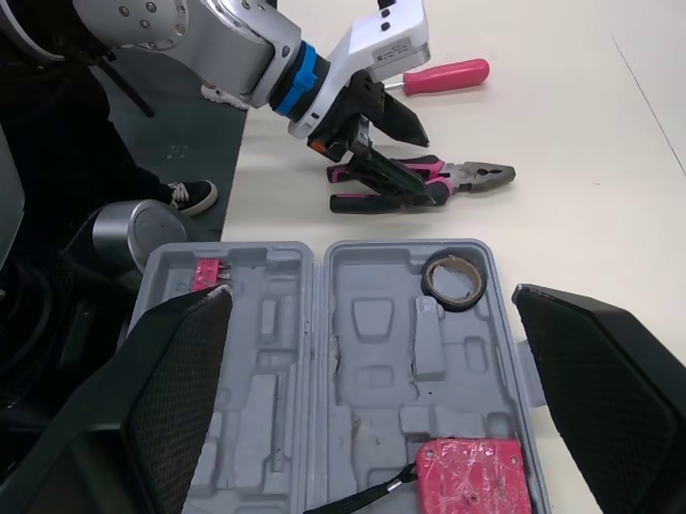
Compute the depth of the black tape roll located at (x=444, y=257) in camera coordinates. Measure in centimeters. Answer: 30.3cm
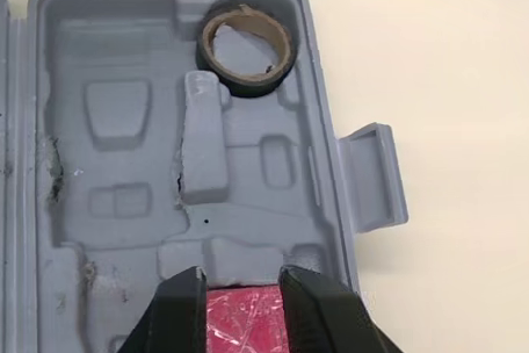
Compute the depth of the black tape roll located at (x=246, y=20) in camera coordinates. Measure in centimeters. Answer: 20.3cm
